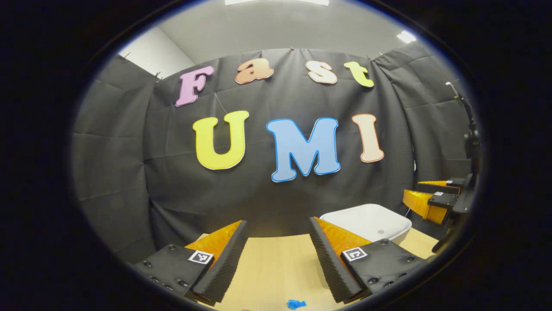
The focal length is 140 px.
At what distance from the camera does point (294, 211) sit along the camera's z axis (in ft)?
1.83

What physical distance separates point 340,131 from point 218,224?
0.75m

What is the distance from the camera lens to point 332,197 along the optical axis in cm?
53.2

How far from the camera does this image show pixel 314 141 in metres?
0.54

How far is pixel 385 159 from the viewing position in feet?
1.58

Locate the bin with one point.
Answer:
(366, 220)

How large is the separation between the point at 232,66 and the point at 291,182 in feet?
2.44

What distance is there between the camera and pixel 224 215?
56.7 cm

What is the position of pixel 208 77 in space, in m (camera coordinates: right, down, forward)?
(-0.371, -0.518, 0.569)

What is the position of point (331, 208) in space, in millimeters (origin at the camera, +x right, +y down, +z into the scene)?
(241, 238, 527)

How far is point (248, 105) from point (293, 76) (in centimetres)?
27.5

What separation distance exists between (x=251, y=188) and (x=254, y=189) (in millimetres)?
15

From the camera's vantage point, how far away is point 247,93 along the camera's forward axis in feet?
1.83

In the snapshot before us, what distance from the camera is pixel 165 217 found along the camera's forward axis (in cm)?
63.1

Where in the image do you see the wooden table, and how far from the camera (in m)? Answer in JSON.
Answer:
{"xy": [276, 263], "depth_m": 0.322}

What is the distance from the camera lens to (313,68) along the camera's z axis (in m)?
0.54
